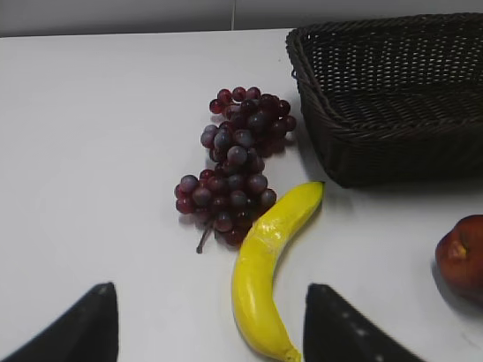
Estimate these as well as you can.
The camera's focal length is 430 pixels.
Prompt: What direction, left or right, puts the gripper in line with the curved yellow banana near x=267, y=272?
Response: Right.

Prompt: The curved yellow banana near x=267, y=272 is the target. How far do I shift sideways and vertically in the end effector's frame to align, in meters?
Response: 0.049 metres right, 0.107 metres down.

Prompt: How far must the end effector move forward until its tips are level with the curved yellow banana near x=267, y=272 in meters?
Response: ~0.209 metres.

